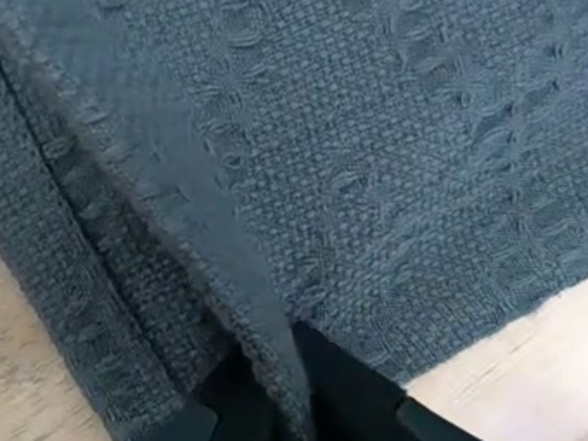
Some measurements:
i need the depth for the surface at <471, 63>
4.4in
What distance separates the surface at <317, 267> from the camera?
4.2in
Is the surface at <377, 331> at less than 9in from the camera? Return a boolean.
true
what depth is the surface at <516, 436> at
5.0in
Can you estimate how far the surface at <317, 267> is from the surface at <471, 63>?
1.9in
